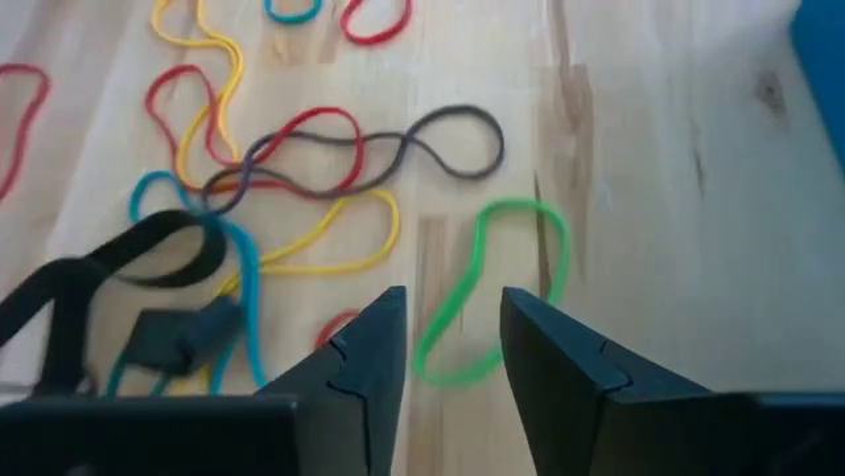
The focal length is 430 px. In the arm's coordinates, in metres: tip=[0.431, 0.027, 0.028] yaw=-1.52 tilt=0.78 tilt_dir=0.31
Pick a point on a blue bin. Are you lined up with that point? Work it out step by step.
Blue bin: at (825, 68)
Spot straight below the gripper: (480, 334)
Gap right in the picture ≈ 0.120 m
Gap up in the picture ≈ 0.084 m
Picture right, in the arm's axes = (cos(yaw), sin(yaw)) = (cos(-1.52), sin(-1.52)) = (0.051, -0.999)
Picture up, in the arm's axes = (-sin(yaw), cos(yaw)) = (0.999, 0.051)
Move = gap right × picture right + gap up × picture up = 0.120 × (0.051, -0.999) + 0.084 × (0.999, 0.051) = (0.090, -0.116) m
Goal = tip + move = (0.431, 0.027) + (0.090, -0.116) = (0.521, -0.089) m
Distance to move = √(0.090² + (-0.116)²) = 0.147 m
Lined up (within 0.02 m)? 0.147 ≥ 0.02, so no
